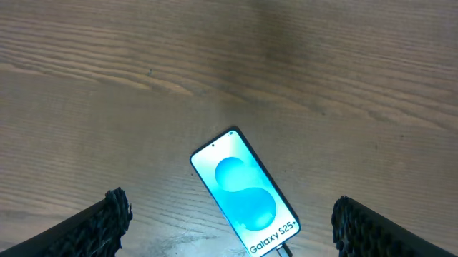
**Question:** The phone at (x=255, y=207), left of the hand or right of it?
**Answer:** right

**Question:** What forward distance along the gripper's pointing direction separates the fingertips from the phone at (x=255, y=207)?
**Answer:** Something like 0.151m.

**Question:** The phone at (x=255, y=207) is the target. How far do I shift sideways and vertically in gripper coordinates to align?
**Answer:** Move 0.031m to the right and 0.148m down.

